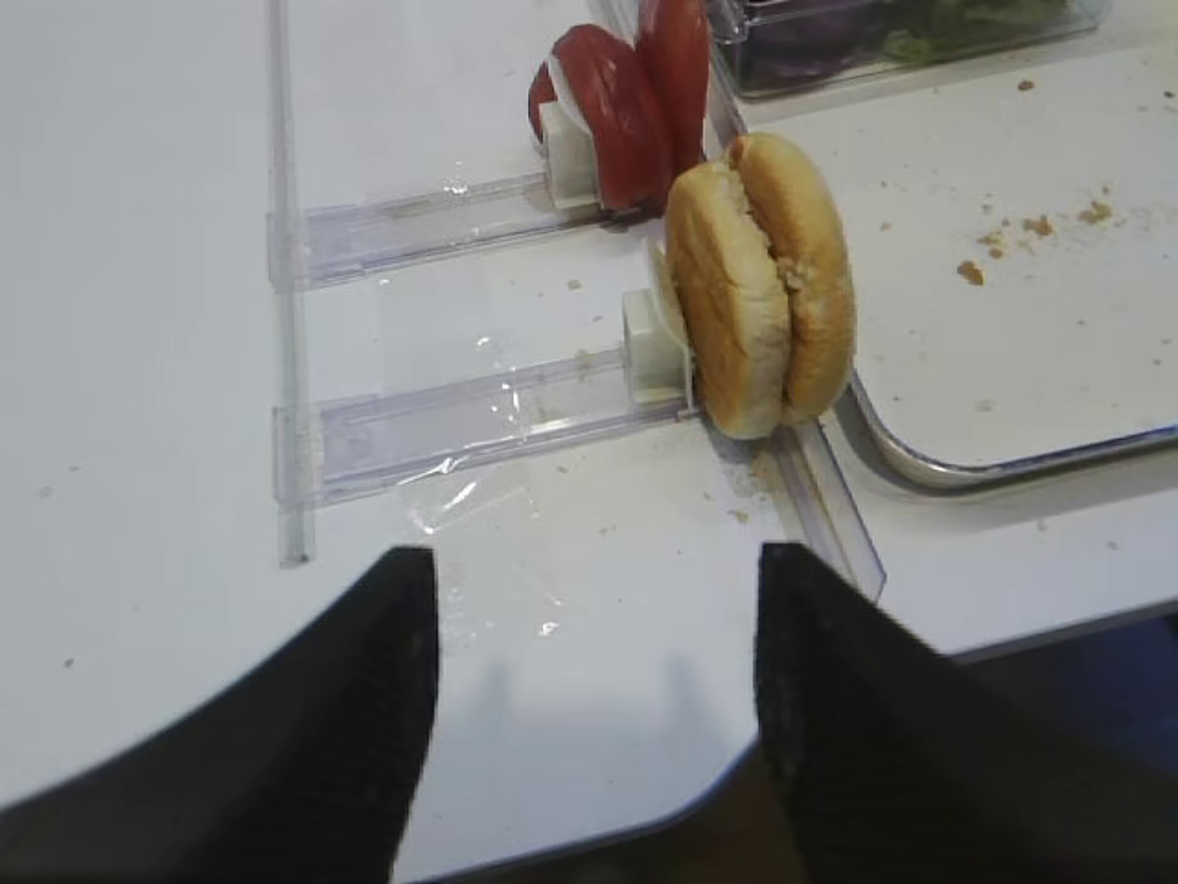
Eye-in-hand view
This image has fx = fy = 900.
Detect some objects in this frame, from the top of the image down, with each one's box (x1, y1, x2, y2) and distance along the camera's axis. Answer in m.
- red tomato slice: [637, 0, 710, 175], 0.329 m
- clear plastic container: [271, 0, 884, 599], 0.358 m
- red tomato slice: [552, 24, 674, 210], 0.337 m
- metal tray: [771, 42, 1178, 488], 0.359 m
- white plastic holder: [539, 55, 600, 210], 0.351 m
- red tomato slice: [528, 63, 556, 144], 0.369 m
- white plastic holder: [622, 239, 696, 414], 0.300 m

